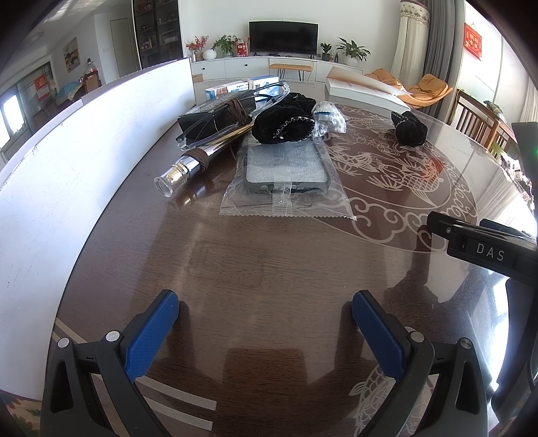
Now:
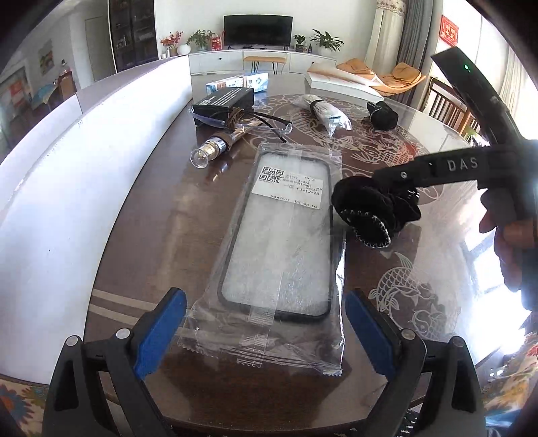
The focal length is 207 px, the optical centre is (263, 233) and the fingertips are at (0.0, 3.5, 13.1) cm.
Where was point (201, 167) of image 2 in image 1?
[167, 195]
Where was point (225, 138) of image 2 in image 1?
[198, 157]
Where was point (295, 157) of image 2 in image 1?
[283, 175]
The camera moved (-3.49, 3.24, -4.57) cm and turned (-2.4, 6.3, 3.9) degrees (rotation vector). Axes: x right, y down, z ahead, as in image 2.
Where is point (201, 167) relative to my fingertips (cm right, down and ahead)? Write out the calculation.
Match in image 1: (167, 195)
Lens distortion: small
Corrected for the turn = (167, 195) rotated by (2.4, -6.3, -3.9) degrees = (134, 191)
Disparity in x = 134 - 201 = -67 px
Pixels from centre = 134 - 263 = -129 px
Depth = (focal length × move right - pixels from centre × move ahead) / disparity = (207 × (-3.49) - (-129) × (-4.57)) / (-67) = (-722.43 - 589.53) / (-67) = -1311.96 / (-67) = 19.6 cm
Right of the camera ≈ -6.2 cm
Down from the camera ≈ -6.7 cm
Offset = (right, down, depth) - fingertips = (-6.2, -6.7, 19.6) - (0.0, 3.5, 13.1) = (-6.2, -10.2, 6.5) cm
Would the fingertips close on that exact spot? no
